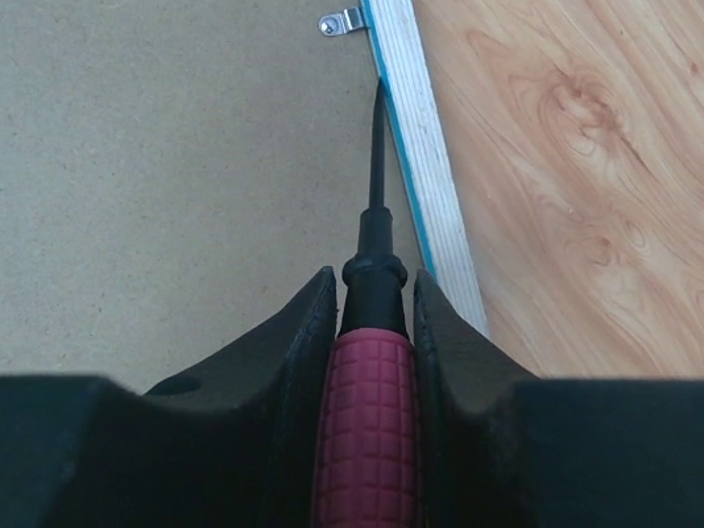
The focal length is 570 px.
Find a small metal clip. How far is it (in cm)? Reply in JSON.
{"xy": [343, 21], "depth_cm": 20.8}
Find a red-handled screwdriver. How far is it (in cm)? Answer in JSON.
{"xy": [367, 474], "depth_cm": 9.5}
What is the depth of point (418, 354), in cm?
9.8
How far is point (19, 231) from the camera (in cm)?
17.5
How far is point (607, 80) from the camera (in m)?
0.237
